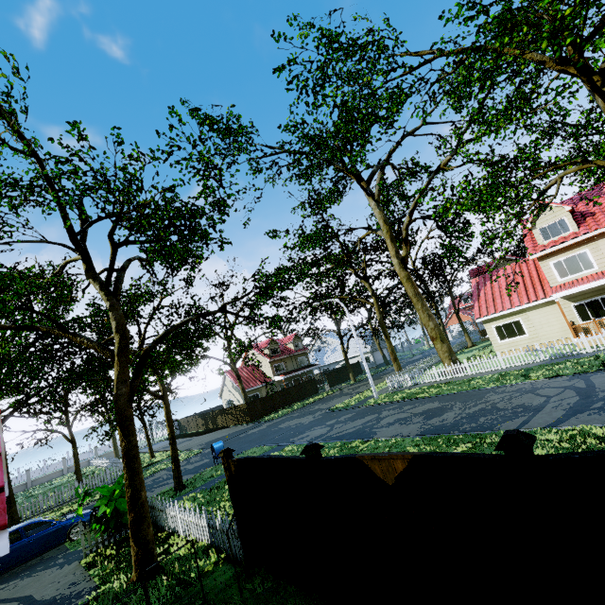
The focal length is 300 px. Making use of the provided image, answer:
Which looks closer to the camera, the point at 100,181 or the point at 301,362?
the point at 100,181

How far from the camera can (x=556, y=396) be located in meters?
11.9

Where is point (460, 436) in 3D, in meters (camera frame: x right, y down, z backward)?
(5.65, 4.77, -10.79)

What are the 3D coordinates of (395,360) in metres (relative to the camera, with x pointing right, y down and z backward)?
(10.02, 6.26, -32.56)

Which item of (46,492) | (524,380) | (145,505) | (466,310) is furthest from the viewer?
(466,310)

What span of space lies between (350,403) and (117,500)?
1824 centimetres

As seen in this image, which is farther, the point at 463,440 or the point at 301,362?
the point at 301,362

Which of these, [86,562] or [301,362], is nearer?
[86,562]

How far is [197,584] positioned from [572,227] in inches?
1015

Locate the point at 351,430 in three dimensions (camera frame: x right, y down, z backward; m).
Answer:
(2.69, 7.09, -16.73)

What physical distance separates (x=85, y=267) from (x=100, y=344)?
2571mm

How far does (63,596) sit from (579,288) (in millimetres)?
26172

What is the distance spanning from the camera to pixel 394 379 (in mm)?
25047

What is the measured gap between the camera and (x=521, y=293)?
74.0ft

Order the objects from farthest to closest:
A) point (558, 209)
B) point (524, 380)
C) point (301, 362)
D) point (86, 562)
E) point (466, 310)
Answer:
point (466, 310), point (301, 362), point (558, 209), point (524, 380), point (86, 562)

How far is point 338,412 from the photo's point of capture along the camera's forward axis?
76.1 ft

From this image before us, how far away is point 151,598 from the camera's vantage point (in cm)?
651

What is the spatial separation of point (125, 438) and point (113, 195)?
6.48 metres

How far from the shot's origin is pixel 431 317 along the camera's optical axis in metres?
24.1

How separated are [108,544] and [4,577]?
4393 mm

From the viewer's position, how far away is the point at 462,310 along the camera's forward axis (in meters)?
74.4

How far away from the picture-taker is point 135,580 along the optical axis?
23.5 feet

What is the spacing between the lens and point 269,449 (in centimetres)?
1828
